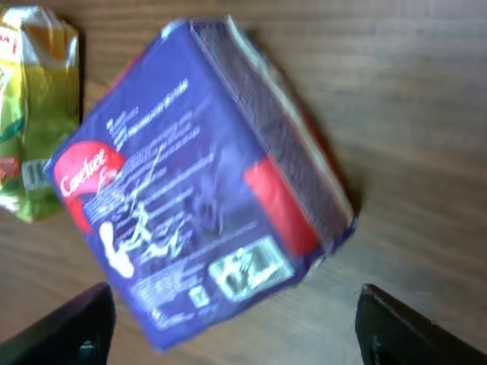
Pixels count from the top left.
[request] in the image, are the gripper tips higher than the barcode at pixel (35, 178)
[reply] No.
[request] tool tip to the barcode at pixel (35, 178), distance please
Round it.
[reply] 8 inches.
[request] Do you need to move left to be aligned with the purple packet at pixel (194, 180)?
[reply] Yes.
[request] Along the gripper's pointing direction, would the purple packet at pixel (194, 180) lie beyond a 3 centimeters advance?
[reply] Yes.
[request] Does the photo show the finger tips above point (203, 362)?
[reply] Yes.
